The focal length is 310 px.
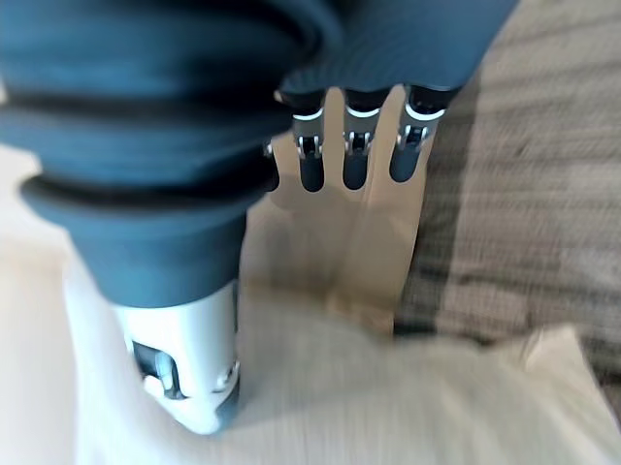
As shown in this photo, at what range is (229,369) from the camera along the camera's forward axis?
0.311 ft

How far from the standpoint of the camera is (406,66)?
7.3 cm

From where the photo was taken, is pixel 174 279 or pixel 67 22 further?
pixel 174 279

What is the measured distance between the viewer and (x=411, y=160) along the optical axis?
7.17 inches

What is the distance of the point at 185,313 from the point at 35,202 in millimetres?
34

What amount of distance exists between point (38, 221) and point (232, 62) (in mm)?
161

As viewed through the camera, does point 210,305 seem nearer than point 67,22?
No

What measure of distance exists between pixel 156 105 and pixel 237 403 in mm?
115

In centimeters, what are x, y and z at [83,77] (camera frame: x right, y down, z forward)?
(-2.9, -2.3, 4.2)

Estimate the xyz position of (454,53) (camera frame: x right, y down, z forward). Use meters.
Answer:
(0.035, -0.044, 0.069)

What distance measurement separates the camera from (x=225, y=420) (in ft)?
0.372

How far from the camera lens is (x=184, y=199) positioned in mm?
51

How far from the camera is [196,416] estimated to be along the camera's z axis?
9.7 centimetres

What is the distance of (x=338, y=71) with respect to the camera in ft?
0.238

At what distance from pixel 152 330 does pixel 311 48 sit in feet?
0.226

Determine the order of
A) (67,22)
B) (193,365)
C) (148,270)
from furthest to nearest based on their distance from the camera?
(193,365)
(148,270)
(67,22)

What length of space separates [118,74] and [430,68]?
68mm

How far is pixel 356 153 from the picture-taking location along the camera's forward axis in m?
0.169

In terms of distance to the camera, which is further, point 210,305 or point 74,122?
point 210,305

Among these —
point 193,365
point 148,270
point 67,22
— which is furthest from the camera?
point 193,365

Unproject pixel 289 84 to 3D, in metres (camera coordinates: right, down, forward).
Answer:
(-0.002, -0.041, 0.077)

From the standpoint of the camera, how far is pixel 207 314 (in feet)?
0.224
